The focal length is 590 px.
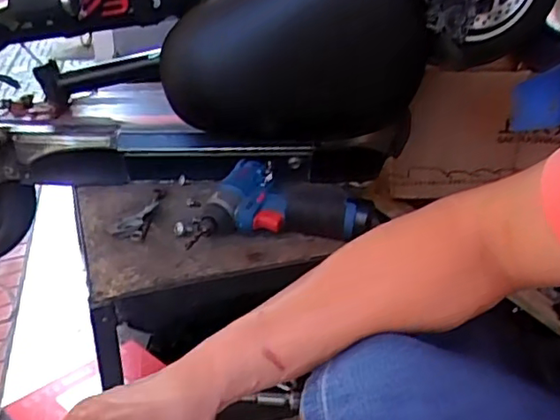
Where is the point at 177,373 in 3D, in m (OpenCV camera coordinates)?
(-0.071, 0.114, 0.413)

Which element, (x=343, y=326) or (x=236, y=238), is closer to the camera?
(x=343, y=326)

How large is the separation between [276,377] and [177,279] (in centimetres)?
21.2

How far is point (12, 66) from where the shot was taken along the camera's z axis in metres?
2.643

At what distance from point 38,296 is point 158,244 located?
21.14 inches

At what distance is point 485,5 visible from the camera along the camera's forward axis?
79.0 cm

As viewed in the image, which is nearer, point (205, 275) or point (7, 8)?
point (205, 275)

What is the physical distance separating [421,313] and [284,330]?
10.6 centimetres

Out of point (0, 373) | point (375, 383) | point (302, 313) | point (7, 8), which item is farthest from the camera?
point (0, 373)

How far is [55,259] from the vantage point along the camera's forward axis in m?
1.065

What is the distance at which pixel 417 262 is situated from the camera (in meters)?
0.445

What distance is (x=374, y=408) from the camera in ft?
1.221

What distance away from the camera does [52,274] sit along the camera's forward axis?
107.6 cm

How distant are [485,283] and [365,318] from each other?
0.327 ft

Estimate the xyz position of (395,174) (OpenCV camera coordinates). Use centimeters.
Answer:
(22.2, -6.9, 114.7)

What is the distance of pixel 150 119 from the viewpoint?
827 millimetres

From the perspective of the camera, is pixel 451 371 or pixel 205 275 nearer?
pixel 451 371

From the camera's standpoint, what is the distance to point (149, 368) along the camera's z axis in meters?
0.945

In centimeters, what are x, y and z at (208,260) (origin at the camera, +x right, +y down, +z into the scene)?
(-7.7, 5.4, 63.6)

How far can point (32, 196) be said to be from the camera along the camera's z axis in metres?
0.863

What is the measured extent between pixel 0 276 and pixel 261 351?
41.35 inches

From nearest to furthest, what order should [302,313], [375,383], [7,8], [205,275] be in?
[375,383], [302,313], [205,275], [7,8]

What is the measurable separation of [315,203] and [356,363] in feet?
1.033
